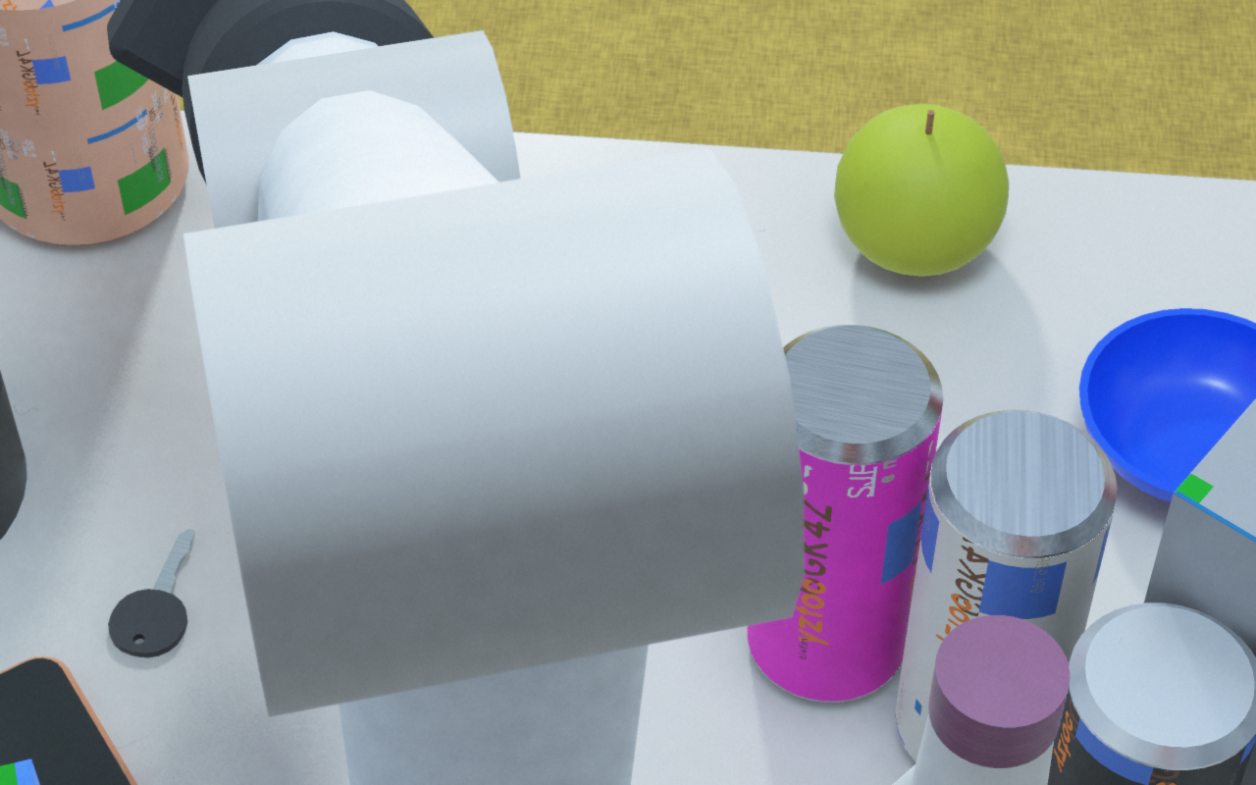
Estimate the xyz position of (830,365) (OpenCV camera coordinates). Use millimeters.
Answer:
(60, -8, 761)

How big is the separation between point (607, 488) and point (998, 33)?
183.0cm

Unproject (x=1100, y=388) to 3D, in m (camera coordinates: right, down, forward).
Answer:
(0.167, -0.002, 0.911)

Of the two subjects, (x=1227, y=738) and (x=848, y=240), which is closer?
(x=1227, y=738)

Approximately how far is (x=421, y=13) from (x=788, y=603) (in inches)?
71.42

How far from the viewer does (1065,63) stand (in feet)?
6.814

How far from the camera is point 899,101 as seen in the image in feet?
6.721

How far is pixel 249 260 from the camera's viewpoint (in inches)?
12.83

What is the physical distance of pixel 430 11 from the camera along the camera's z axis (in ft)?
6.940

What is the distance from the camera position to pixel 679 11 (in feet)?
6.942

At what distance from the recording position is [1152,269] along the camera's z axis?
3.173ft

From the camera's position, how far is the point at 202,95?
59.5 centimetres

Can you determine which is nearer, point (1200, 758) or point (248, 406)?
point (248, 406)

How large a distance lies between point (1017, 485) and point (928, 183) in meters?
0.213

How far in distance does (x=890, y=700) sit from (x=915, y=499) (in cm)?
10.2

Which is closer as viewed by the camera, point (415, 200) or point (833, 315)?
point (415, 200)

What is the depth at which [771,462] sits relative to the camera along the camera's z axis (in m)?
0.323
